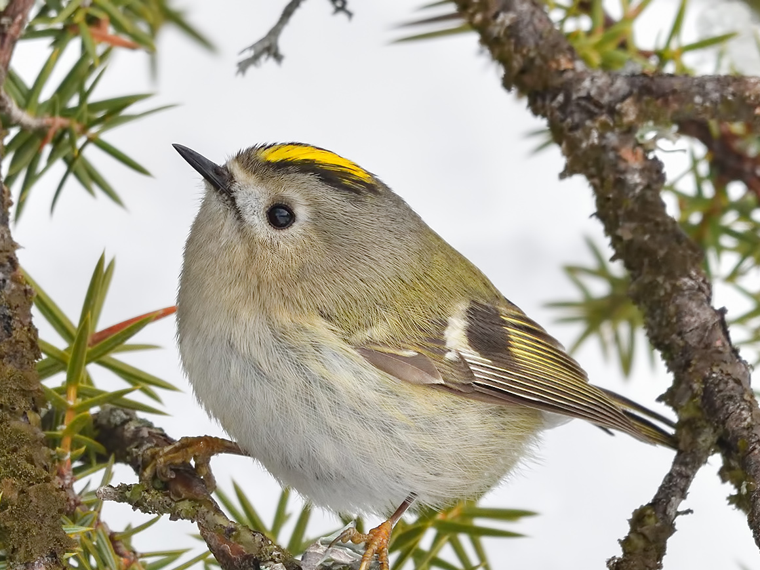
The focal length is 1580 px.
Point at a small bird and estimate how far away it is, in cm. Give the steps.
Pixel: (363, 343)
Edge pixels: (174, 146), (673, 445)
Span in the image = √((673 - 174)² + (445 - 146)²) = 582 px
Physical span ≈ 10.0 cm
Depth = focal length · physical span / span in the image = 1580 · 10.0 / 582 = 27.1 cm
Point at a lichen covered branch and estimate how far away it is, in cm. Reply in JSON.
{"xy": [0, 349], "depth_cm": 22.0}
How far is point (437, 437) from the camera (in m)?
0.262
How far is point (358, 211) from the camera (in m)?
0.291
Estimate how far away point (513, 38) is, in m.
0.269
